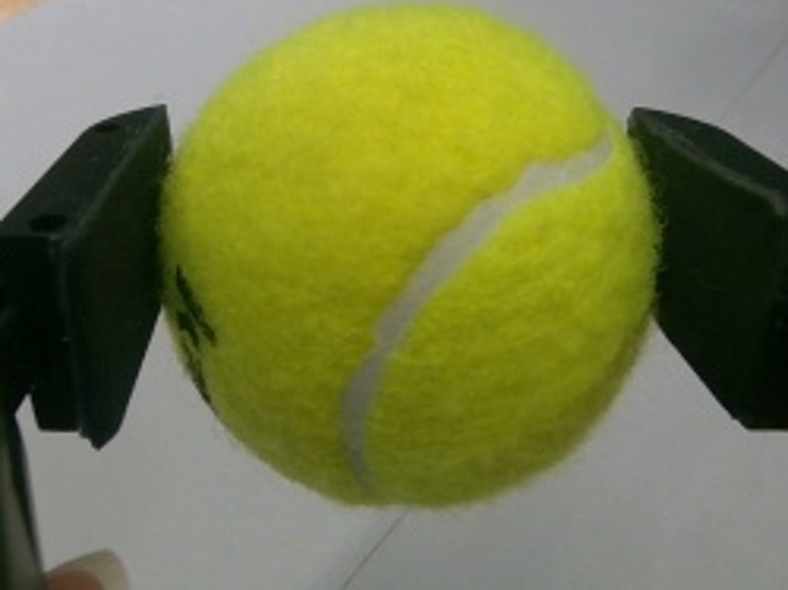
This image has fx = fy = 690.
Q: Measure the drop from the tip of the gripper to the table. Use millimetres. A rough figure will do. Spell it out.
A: One hundred thirty-three millimetres.
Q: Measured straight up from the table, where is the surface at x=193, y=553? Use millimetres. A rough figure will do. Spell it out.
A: Zero millimetres.
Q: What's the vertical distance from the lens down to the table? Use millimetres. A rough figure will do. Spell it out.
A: Two hundred fifteen millimetres.
